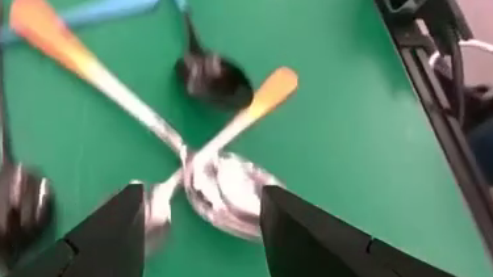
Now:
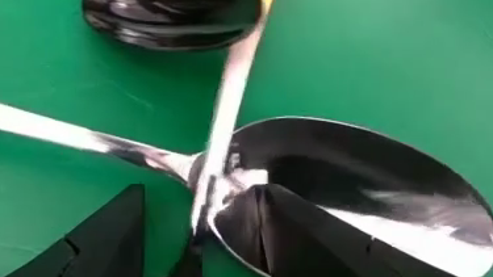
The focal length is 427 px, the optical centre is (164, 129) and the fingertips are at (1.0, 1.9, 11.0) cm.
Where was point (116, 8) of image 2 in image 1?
[191, 74]
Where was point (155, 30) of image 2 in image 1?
[199, 93]
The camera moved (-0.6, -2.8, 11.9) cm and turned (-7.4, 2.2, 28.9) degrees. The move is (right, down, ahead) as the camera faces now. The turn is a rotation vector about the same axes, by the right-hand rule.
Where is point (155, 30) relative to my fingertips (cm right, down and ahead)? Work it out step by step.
In image 1: (199, 93)
Lens distortion: small
With the camera's turn undone = (199, 93) rotated by (7.4, -2.2, -28.9) degrees = (148, 30)
Shift in x = 148 - 155 = -7 px, too small to triangulate
Depth ~ 10.8 cm
Right of the camera = (x - centre x) * depth / focal length = (155 - 164) * 10.8 / 427 = -0.2 cm
Down from the camera = (y - centre y) * depth / focal length = (30 - 129) * 10.8 / 427 = -2.5 cm
From the fingertips = (right, down, depth) - fingertips = (-0.2, -2.5, 10.8) - (1.0, 1.9, 11.0) = (-1.2, -4.4, -0.2) cm
Between the fingers? no
